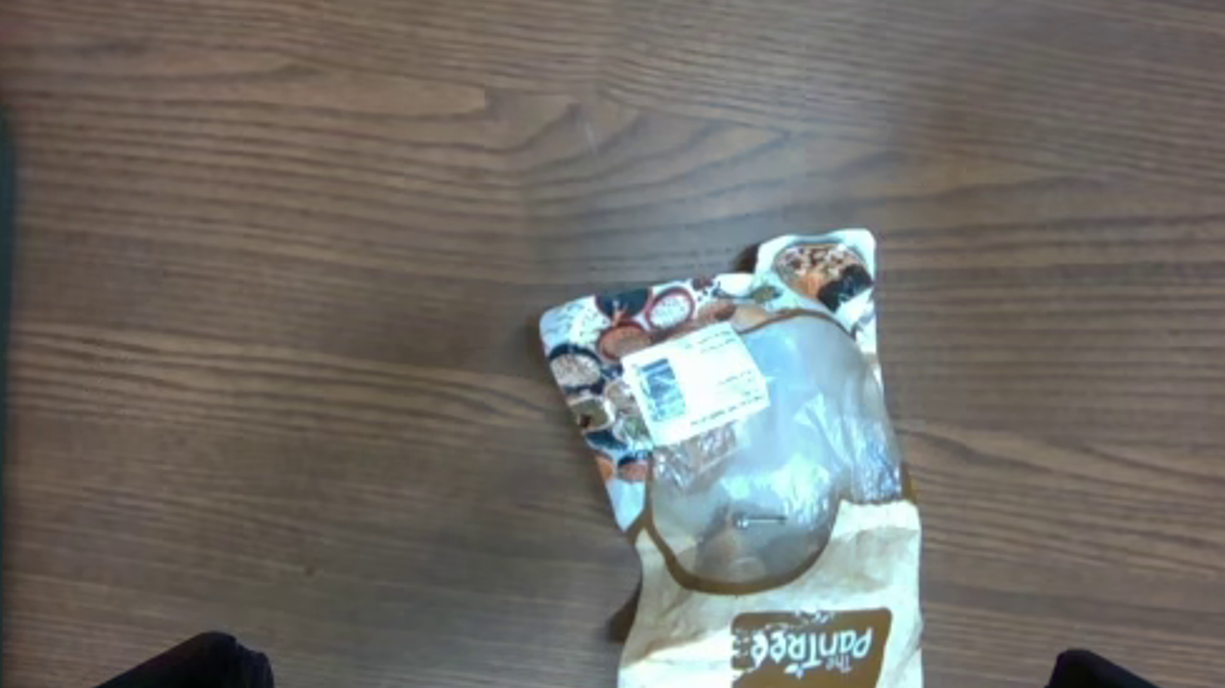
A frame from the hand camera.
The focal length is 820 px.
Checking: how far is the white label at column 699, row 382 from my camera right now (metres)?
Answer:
0.317 metres
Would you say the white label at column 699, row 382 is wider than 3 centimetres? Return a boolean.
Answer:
true
